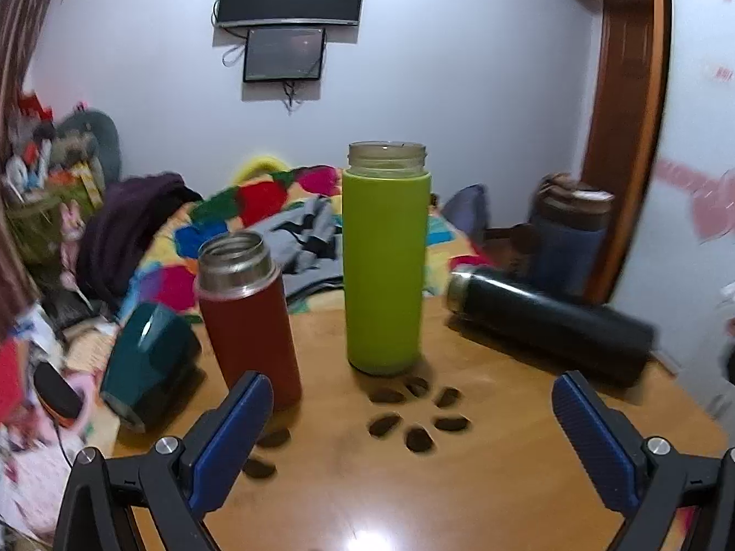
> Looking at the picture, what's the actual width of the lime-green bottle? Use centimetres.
5.8 centimetres.
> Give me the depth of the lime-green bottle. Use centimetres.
20.3 centimetres.
